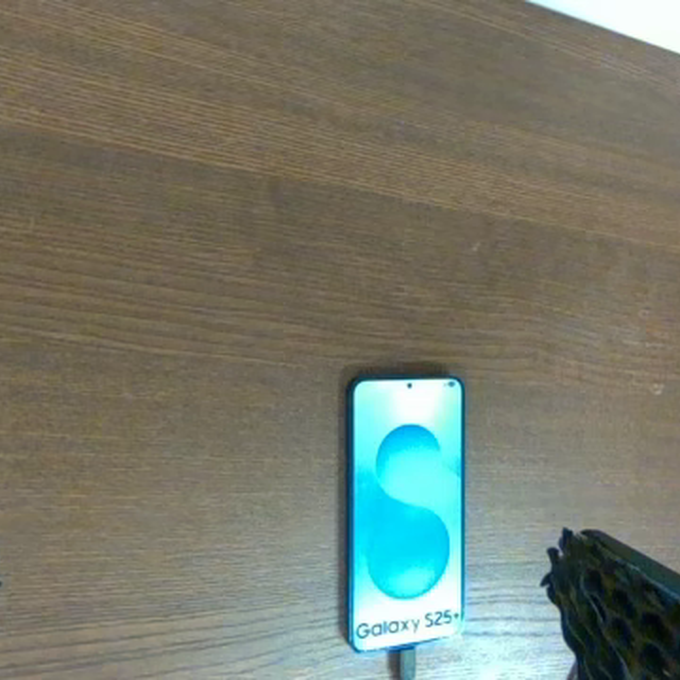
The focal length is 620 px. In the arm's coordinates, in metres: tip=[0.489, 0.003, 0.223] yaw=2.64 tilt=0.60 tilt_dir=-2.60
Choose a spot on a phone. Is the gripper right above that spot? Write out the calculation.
Phone: pixel (407, 408)
Where the gripper would land: (132, 428)
Offset right in the image ≈ 0.156 m
Offset up in the image ≈ 0.009 m
Image right, in the arm's axes = (cos(yaw), sin(yaw)) = (cos(2.64), sin(2.64)) = (-0.877, 0.481)
Image up, in the arm's axes = (-sin(yaw), cos(yaw)) = (-0.481, -0.877)
Move = offset right · image right + offset up · image up = 0.156 · (-0.877, 0.481) + 0.009 · (-0.481, -0.877) = (-0.141, 0.067) m
New position = tip + move = (0.489, 0.003) + (-0.141, 0.067) = (0.348, 0.070) m
Length of the move = √((-0.141)² + 0.067²) = 0.156 m
Lined up (within 0.02 m)? 0.156 ≥ 0.02, so no
